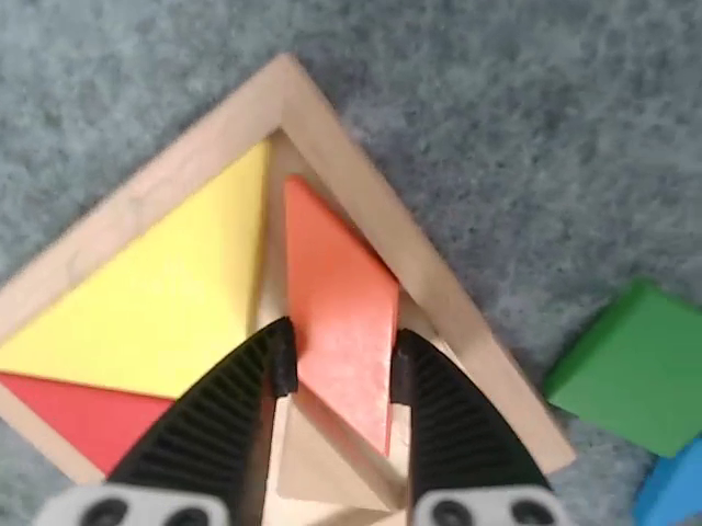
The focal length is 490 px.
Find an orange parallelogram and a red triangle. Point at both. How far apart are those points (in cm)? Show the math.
Orange parallelogram: at (335, 297), depth ≈ 11.6 cm
Red triangle: at (77, 421), depth ≈ 13.3 cm
Difference across the image ≈ 7.8 cm
Depth difference = 13.3 - 11.6 = 1.7 cm
Straight-line distance = √(difference across the image² + depth difference²) = √(7.8² + 1.7²) = 8.0 cm
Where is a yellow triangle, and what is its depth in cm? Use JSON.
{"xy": [166, 308], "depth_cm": 11.9}
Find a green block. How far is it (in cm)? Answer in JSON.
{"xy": [636, 374], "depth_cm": 11.7}
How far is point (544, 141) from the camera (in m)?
0.106
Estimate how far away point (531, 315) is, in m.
0.122
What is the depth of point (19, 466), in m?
0.154
